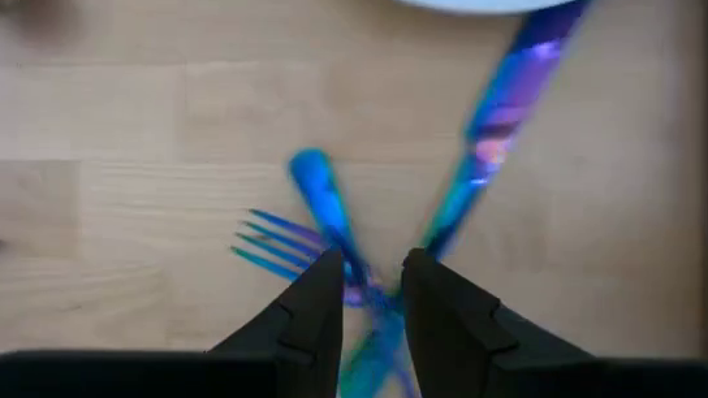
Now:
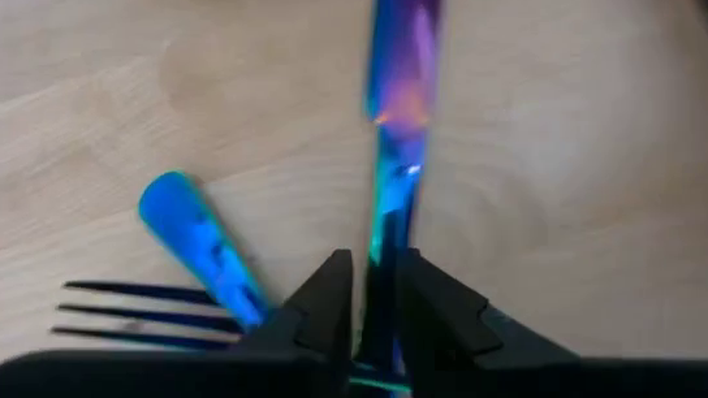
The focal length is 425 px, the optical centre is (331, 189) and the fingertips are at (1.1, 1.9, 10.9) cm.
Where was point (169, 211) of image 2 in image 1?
[313, 177]
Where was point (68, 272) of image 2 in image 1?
[235, 191]
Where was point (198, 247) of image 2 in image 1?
[322, 205]
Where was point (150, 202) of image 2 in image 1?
[301, 166]
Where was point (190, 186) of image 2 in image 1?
[326, 164]
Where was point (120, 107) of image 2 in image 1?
[289, 92]
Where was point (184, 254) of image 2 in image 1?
[312, 205]
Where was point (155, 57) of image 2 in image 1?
[321, 65]
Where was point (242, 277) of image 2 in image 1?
[343, 232]
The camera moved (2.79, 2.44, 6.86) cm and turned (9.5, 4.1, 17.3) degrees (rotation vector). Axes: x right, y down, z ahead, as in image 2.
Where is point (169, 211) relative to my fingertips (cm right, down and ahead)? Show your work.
Match in image 1: (313, 177)
Lens distortion: small
With the camera's turn undone = (313, 177) rotated by (-9.5, -4.1, -17.3) degrees = (290, 258)
Shift in x = 290 - 169 = 121 px
Pixels from centre = 290 - 331 = -41 px
Depth = (focal length · move right - pixels from centre · move ahead) / shift = (425 · 2.79 - (-41) · 6.86) / 121 = (1185.75 - (-281.26)) / 121 = 1467.01 / 121 = 12.1 cm
Right of the camera = (x - centre x) · depth / focal length = (169 - 331) · 12.1 / 425 = -4.6 cm
Down from the camera = (y - centre y) · depth / focal length = (211 - 189) · 12.1 / 425 = 0.6 cm
From the fingertips = (right, down, depth) - fingertips = (-4.6, 0.6, 12.1) - (1.1, 1.9, 10.9) = (-5.7, -1.3, 1.2) cm
Is that point where the fingertips would close? no
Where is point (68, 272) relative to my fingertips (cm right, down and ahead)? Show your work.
Match in image 1: (235, 191)
Lens distortion: small
With the camera's turn undone = (235, 191) rotated by (-9.5, -4.1, -17.3) degrees = (217, 296)
Shift in x = 217 - 68 = 149 px
Pixels from centre = 217 - 331 = -114 px
Depth = (focal length · move right - pixels from centre · move ahead) / shift = (425 · 2.79 - (-114) · 6.86) / 149 = (1185.75 - (-782.04)) / 149 = 1967.79 / 149 = 13.2 cm
Right of the camera = (x - centre x) · depth / focal length = (68 - 331) · 13.2 / 425 = -8.2 cm
Down from the camera = (y - centre y) · depth / focal length = (272 - 189) · 13.2 / 425 = 2.6 cm
From the fingertips = (right, down, depth) - fingertips = (-8.2, 2.6, 13.2) - (1.1, 1.9, 10.9) = (-9.3, 0.7, 2.3) cm
Is that point where the fingertips would close? no
